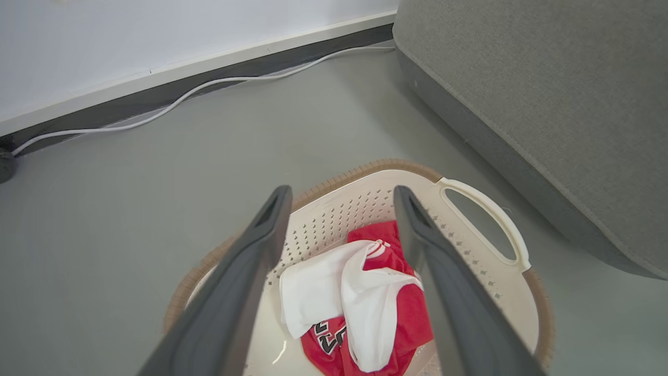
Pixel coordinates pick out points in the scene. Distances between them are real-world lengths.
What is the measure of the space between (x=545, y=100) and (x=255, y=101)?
16.11 inches

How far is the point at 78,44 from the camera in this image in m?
0.307

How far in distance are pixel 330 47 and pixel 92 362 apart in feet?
1.909

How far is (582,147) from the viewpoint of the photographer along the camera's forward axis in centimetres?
26.2

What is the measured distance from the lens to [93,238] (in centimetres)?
29.2

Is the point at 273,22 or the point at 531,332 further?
the point at 273,22

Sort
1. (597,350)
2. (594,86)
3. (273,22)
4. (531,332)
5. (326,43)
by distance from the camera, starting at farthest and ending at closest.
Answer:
(326,43)
(273,22)
(597,350)
(594,86)
(531,332)

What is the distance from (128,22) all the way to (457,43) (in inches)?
17.31

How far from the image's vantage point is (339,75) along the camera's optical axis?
0.508 m

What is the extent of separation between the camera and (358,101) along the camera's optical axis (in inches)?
18.91

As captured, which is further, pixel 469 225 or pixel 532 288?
pixel 469 225

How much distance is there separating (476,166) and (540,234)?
138 mm

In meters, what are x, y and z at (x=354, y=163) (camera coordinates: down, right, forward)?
(-0.029, 0.034, 0.407)

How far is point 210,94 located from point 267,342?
0.385 meters

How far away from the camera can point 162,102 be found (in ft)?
1.345

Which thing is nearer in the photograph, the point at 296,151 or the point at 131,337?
the point at 131,337

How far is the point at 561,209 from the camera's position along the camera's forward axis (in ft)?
1.009

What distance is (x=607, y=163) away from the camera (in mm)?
247

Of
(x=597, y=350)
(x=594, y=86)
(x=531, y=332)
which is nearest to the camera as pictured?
(x=531, y=332)

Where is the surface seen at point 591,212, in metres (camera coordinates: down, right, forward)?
(0.035, 0.291, 0.275)

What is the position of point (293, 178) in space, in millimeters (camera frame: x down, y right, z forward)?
(-4, -59, 377)

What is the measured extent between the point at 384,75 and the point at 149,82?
42.0cm

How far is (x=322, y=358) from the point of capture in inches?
10.08
